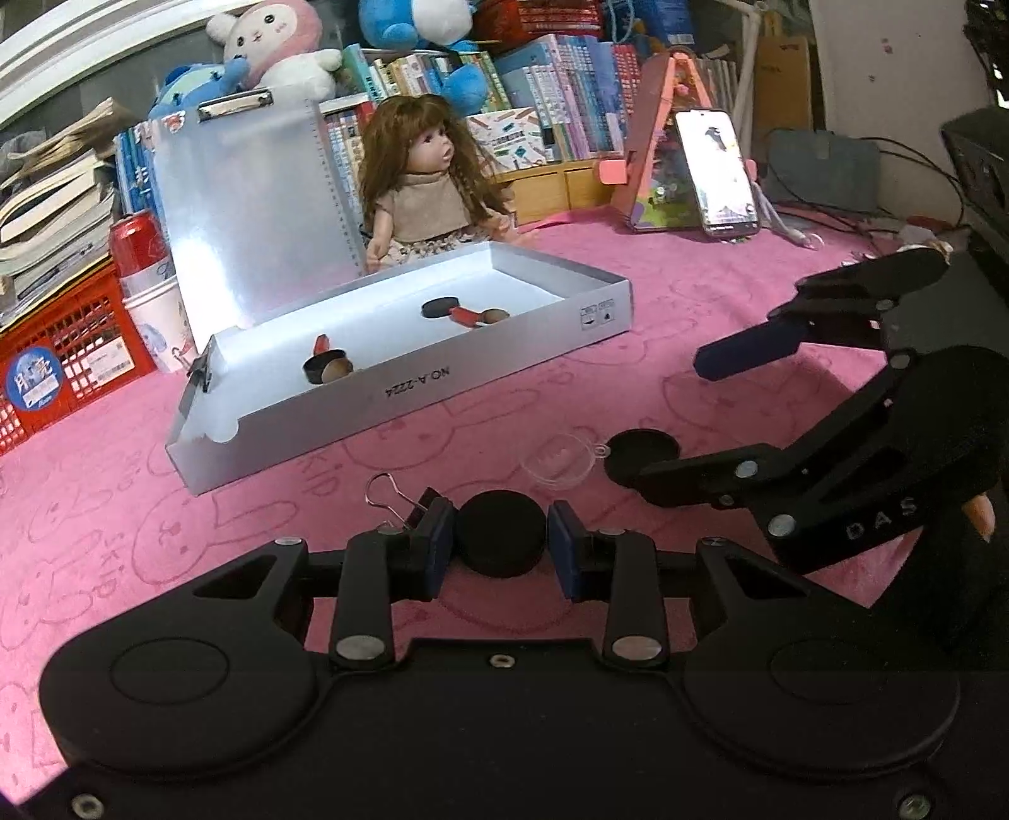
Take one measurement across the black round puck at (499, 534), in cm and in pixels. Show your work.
Actual span ~ 3.2 cm
Edges: (498, 578), (502, 489)
Span in pixels = sqrt((502 - 498)**2 + (578 - 489)**2) = 89 px
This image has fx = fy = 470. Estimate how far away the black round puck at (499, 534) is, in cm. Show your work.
Depth = focal length * actual span / span in pixels = 470 * 3.2 / 89 = 16.9 cm
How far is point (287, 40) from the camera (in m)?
0.490
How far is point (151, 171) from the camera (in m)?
0.405
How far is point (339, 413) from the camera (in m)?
0.248
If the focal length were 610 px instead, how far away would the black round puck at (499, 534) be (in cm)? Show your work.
Depth = focal length * actual span / span in pixels = 610 * 3.2 / 89 = 21.9 cm
